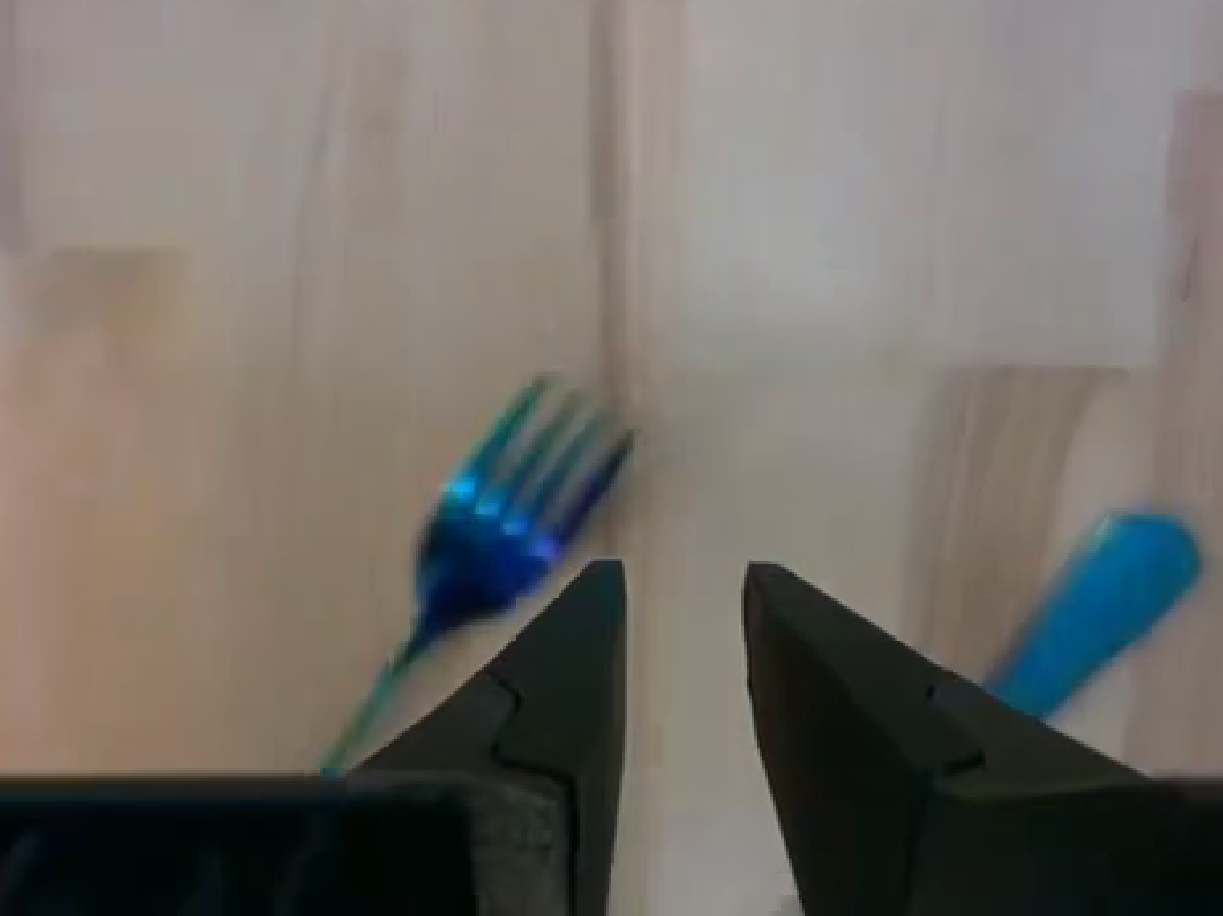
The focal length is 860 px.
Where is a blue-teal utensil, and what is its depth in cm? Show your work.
Location: (1134, 570)
Edge pixels: (1057, 583), (1131, 643)
Size in pixels = √((1131 - 1057)² + (643 - 583)²) = 95 px
Physical size ≈ 1.8 cm
Depth = focal length · physical size / size in pixels = 860 · 1.8 / 95 = 16.3 cm
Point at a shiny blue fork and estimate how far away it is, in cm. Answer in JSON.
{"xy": [528, 491], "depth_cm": 15.9}
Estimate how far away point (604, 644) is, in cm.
8.1
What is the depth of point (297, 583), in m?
0.162
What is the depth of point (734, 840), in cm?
16.6
